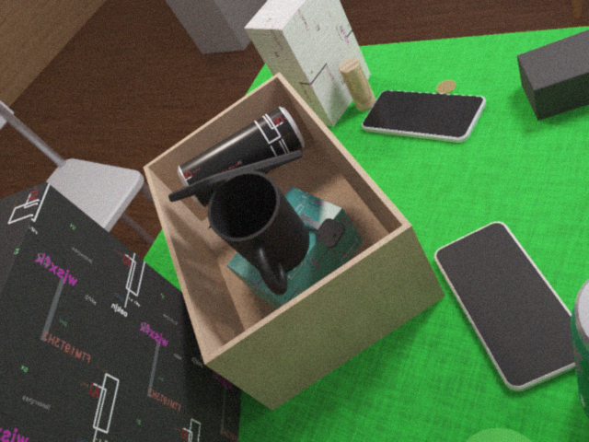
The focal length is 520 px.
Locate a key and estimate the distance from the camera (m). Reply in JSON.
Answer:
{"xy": [326, 230], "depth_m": 0.515}

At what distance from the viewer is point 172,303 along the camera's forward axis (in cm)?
46.4

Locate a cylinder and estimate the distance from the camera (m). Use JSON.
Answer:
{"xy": [357, 84], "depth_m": 0.667}

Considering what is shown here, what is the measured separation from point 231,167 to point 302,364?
0.697 feet

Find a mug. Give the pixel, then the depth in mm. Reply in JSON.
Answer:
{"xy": [249, 214], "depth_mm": 518}

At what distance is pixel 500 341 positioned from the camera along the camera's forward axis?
1.453ft

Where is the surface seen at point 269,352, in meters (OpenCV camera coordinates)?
(-0.022, 0.112, 0.445)

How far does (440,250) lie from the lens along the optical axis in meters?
0.52

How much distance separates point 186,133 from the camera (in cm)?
233.4

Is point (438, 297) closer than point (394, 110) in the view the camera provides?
Yes

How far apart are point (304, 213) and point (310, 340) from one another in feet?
0.47

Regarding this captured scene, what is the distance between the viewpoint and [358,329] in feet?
1.56

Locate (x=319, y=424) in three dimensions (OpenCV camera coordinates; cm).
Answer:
(2.3, 18.7, 47.8)

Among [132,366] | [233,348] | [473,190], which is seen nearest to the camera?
[132,366]

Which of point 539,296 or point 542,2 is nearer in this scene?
point 539,296

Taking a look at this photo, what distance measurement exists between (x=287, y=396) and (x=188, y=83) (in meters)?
2.32

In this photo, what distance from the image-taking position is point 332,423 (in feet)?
1.55

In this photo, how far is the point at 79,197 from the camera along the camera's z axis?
1.51 metres

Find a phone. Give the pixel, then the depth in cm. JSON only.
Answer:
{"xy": [424, 115], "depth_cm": 63.7}

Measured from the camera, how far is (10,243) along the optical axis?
0.34m
